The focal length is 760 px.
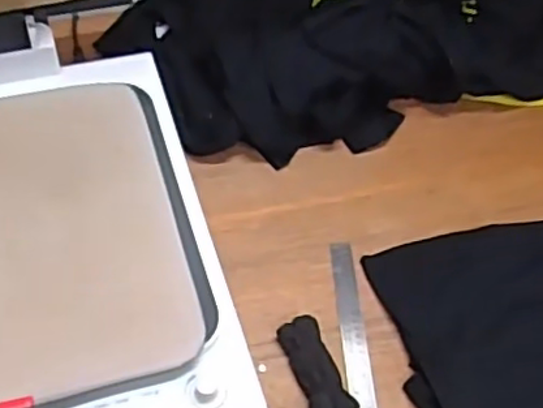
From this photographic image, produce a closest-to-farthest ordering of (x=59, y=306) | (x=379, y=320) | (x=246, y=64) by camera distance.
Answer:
(x=59, y=306) < (x=379, y=320) < (x=246, y=64)

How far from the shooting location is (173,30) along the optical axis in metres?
1.145

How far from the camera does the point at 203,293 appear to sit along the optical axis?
79.0 cm

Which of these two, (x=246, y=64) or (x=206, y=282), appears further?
(x=246, y=64)

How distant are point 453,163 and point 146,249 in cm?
45.0

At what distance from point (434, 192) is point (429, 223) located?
0.052 metres

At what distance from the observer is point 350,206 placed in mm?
988

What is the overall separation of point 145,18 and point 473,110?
496mm

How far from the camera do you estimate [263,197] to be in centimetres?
100.2

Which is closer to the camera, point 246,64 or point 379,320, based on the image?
point 379,320

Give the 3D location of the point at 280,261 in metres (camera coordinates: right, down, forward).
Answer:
(0.011, 0.071, 0.933)

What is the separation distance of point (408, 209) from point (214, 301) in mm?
319

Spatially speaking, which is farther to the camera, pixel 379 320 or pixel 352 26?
pixel 352 26

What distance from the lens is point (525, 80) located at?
108.9 centimetres

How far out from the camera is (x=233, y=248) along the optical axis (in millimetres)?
949

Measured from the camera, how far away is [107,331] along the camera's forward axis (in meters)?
0.769

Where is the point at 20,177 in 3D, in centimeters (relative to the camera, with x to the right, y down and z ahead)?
(-27.5, -2.8, 83.8)

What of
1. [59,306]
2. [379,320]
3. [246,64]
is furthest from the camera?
[246,64]

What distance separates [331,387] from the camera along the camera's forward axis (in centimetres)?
80.1

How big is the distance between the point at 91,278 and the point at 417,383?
37.1cm

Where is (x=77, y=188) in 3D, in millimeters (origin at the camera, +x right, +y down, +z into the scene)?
(-211, -16, 834)

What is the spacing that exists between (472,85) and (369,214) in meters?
0.227

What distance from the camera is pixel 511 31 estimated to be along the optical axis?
1.099 m
